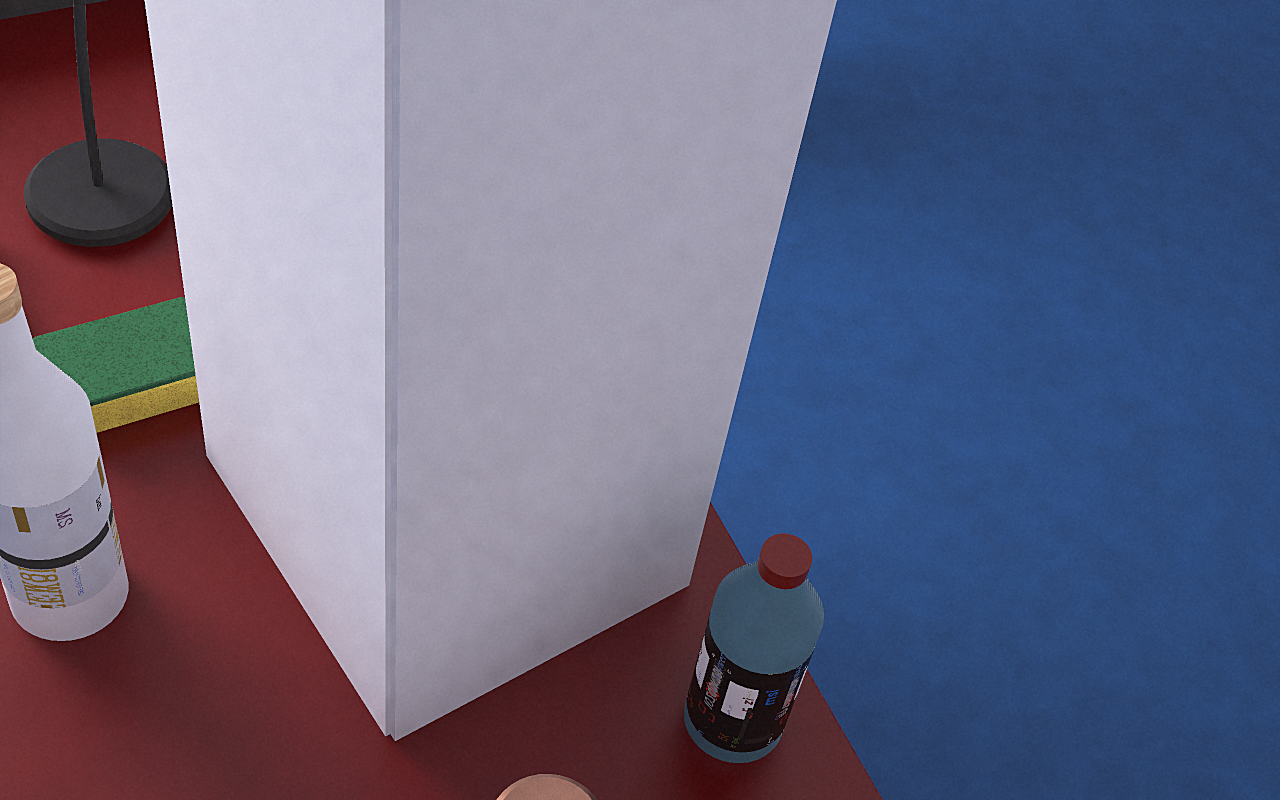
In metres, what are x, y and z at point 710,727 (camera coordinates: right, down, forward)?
(0.045, 0.209, 1.082)

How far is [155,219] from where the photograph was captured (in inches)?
52.33

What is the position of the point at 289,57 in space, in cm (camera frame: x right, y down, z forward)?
(-15.4, -15.1, 74.8)

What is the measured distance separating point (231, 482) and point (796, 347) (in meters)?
1.446

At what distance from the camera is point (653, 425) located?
989 mm

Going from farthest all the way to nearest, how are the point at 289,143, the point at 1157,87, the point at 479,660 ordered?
the point at 1157,87
the point at 479,660
the point at 289,143

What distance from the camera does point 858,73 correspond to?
9.634ft

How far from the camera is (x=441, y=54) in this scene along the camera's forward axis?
66.7 cm

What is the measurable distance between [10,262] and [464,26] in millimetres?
761

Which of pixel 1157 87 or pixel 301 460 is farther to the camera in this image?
pixel 1157 87

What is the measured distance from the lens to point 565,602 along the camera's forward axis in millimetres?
1089

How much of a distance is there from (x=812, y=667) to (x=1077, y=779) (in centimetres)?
35.5

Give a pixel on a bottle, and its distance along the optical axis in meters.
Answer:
(754, 653), 1.001 meters

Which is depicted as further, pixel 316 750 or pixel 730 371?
pixel 316 750

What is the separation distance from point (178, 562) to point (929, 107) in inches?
79.59

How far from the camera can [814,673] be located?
7.120 ft

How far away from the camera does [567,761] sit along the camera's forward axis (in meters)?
1.091

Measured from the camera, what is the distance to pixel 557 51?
70.6 centimetres
